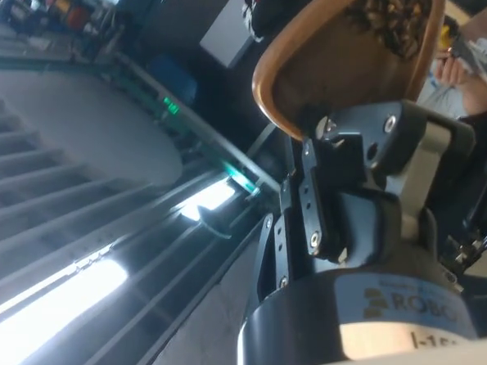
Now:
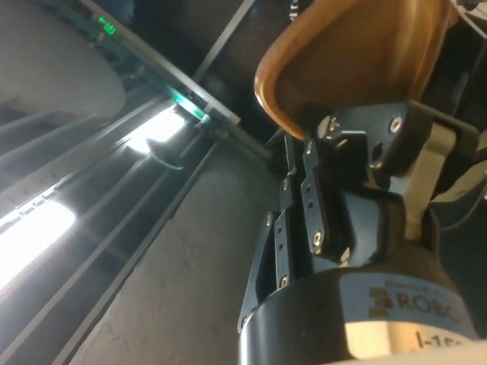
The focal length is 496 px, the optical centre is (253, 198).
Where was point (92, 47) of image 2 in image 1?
[156, 123]
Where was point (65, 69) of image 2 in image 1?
[130, 141]
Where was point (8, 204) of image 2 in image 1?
[67, 259]
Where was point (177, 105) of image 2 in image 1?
[229, 178]
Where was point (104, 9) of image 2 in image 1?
[169, 90]
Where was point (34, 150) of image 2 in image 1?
[95, 213]
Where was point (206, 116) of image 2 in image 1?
[257, 189]
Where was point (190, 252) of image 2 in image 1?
[233, 319]
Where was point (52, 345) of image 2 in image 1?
out of view
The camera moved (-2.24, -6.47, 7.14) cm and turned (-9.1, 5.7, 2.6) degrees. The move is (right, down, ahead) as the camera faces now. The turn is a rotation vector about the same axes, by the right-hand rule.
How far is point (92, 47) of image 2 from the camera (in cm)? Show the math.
Match in image 1: (156, 123)
Lens distortion: small
Without the rotation = (156, 123) rotated by (9.1, -5.7, -2.6) degrees = (93, 43)
Shift in y = 43 - 47 = -4 px, too small to triangulate
Estimated depth ≈ 434.3 cm
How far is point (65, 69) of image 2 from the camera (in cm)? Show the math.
Match in image 1: (130, 141)
Lens distortion: small
Without the rotation = (130, 141) rotated by (9.1, -5.7, -2.6) degrees = (67, 63)
Shift in y = 63 - 69 = -6 px, too small to triangulate
Estimated depth ≈ 372.6 cm
